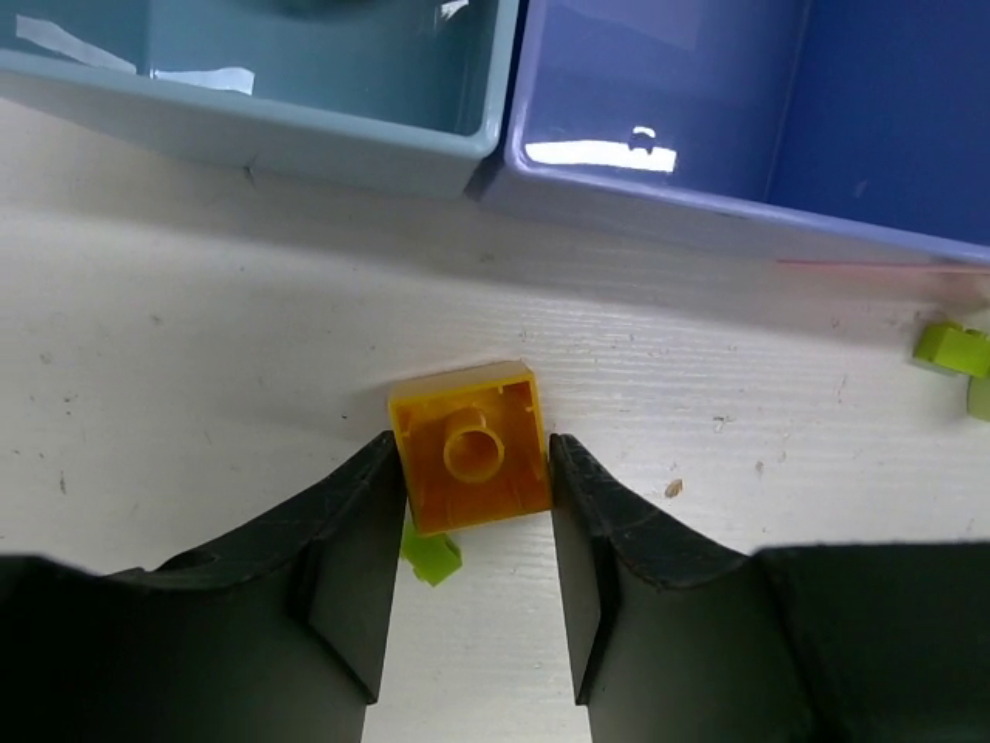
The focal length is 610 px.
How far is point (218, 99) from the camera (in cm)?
6.7
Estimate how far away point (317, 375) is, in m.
0.146
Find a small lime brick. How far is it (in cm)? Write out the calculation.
Position in the image: (950, 347)
Edge pixels: (949, 368), (962, 329)
Size in the image = sqrt((962 - 949)^2 + (368 - 329)^2) = 41 px
Real size: about 1.1 cm
Distance from the camera = focal length * real size / size in the image = 610 * 1.1 / 41 = 16.4 cm
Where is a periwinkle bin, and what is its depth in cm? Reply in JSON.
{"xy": [802, 130], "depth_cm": 13.6}
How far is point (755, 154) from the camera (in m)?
0.143
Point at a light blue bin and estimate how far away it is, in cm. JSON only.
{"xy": [379, 93], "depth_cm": 13.3}
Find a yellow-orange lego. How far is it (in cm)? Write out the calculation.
Position in the image: (469, 424)
Edge pixels: (403, 461), (542, 431)
Size in the image = sqrt((542 - 403)^2 + (461 - 431)^2) = 142 px
Real size: about 3.1 cm
Distance from the camera = focal length * real size / size in the image = 610 * 3.1 / 142 = 13.3 cm
